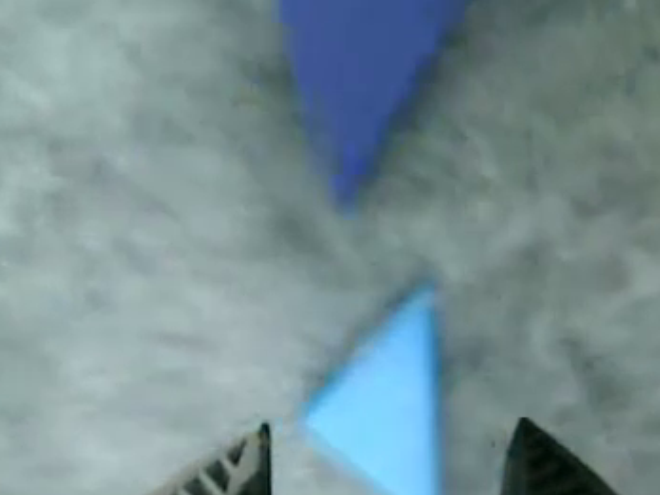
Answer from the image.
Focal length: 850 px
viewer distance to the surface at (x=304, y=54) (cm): 13.4
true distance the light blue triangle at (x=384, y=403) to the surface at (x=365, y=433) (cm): 0.7
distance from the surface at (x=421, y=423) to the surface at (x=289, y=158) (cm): 5.1
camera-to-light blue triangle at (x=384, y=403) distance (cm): 14.7
